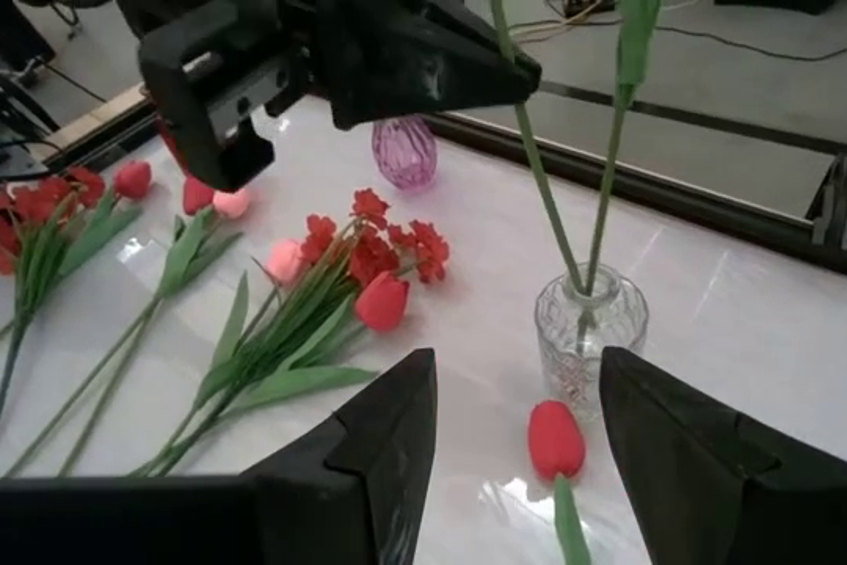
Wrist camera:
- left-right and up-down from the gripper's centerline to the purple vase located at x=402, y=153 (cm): left by 7.6 and up by 0.5
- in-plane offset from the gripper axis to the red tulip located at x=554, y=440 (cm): right by 3.8 and down by 13.3
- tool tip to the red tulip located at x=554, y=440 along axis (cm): 15.0
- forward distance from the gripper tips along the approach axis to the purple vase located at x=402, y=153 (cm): 39.0
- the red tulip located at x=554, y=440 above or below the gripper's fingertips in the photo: below
